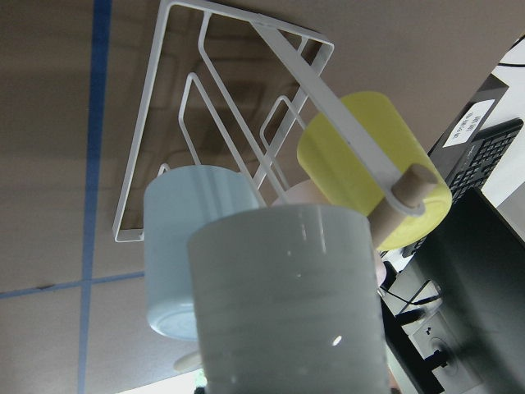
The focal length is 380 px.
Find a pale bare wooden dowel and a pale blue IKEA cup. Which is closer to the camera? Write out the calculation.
Pale bare wooden dowel: pixel (418, 180), depth ≈ 15.5 cm
Pale blue IKEA cup: pixel (192, 196), depth ≈ 21.3 cm
Comparison: 15.5 < 21.3
Answer: pale bare wooden dowel
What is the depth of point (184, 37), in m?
0.250
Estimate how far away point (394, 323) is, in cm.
67.9
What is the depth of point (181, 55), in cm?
25.9
